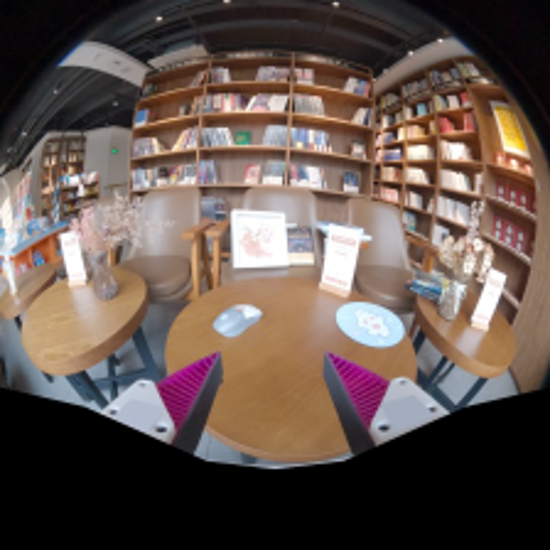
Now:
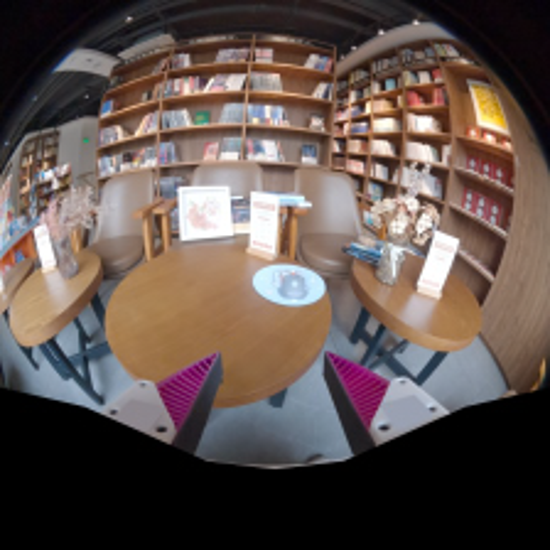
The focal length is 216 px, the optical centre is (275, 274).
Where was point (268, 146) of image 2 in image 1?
[312, 172]
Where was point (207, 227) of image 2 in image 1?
[261, 255]
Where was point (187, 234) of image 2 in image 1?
[241, 261]
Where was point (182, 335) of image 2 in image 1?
[278, 384]
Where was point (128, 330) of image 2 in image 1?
hidden
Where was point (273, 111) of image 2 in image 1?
[317, 136]
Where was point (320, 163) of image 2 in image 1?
[361, 192]
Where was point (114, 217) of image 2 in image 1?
[153, 234]
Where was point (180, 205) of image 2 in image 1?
[233, 229]
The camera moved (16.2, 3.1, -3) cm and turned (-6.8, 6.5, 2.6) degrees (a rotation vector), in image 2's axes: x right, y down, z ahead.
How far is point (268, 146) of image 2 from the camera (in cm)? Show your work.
Same point in image 1: (312, 172)
Lens distortion: too large to triangulate
Depth ≈ 181.4 cm
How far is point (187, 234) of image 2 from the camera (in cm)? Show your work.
Same point in image 1: (241, 261)
Lens distortion: too large to triangulate
Depth ≈ 101.8 cm
